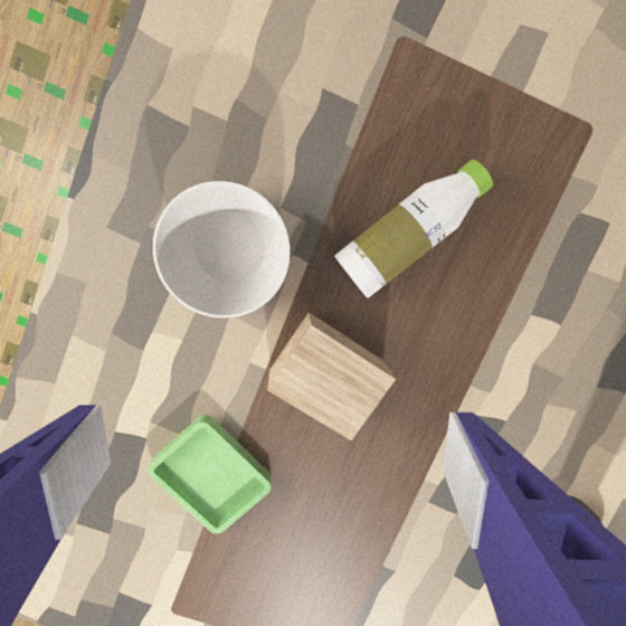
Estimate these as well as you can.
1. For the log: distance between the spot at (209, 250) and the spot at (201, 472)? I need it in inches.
9in
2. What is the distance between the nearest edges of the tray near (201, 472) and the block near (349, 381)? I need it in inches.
3in
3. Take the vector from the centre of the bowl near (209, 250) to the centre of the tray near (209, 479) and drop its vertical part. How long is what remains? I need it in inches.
9in
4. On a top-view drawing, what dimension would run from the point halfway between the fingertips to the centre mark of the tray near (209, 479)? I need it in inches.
9in
